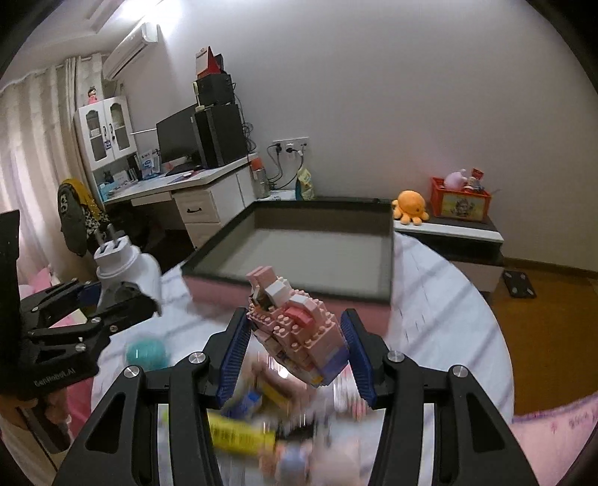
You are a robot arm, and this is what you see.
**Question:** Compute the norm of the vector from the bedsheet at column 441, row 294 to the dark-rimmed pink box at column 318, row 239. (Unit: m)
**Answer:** The 3D distance between the bedsheet at column 441, row 294 and the dark-rimmed pink box at column 318, row 239 comes to 0.227 m.

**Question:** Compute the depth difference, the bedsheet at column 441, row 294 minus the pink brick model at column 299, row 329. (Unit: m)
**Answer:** How much farther the bedsheet at column 441, row 294 is than the pink brick model at column 299, row 329 from the camera: 0.161 m.

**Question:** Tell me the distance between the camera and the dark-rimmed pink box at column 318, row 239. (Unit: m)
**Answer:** In camera coordinates, the dark-rimmed pink box at column 318, row 239 has a depth of 0.403 m.

